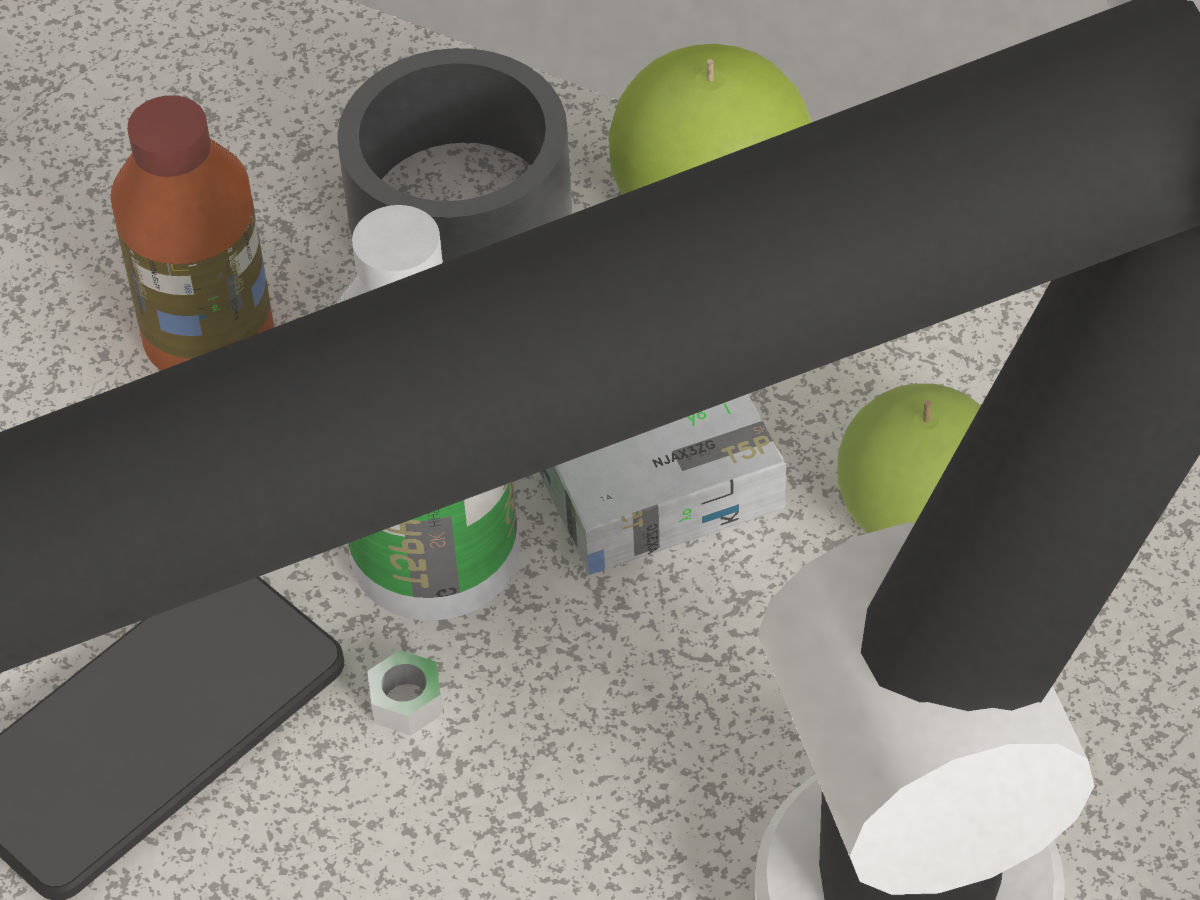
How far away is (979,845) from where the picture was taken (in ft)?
3.48

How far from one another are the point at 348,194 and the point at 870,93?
38.11 inches

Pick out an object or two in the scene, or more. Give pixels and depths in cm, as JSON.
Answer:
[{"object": "nut", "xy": [399, 675], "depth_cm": 124.6}, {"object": "bottle", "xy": [188, 235], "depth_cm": 127.5}]

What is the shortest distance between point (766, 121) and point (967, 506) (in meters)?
0.37

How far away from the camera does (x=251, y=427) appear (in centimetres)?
87.7

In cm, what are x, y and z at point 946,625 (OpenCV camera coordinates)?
(10.4, 5.3, 100.6)

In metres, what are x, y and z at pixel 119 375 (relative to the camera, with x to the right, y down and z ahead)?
(-0.193, -0.030, 1.347)

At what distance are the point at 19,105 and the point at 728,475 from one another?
37.9 cm

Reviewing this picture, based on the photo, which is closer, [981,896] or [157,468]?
[157,468]

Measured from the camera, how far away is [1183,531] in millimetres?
1282

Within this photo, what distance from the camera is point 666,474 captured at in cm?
127.0

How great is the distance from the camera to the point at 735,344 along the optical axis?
0.87 meters

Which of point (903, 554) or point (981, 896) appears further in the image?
point (981, 896)

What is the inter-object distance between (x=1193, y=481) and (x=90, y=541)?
55.2 centimetres

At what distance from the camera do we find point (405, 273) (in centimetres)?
113.6

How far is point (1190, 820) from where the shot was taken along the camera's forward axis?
3.950 feet

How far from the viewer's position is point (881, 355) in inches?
52.75
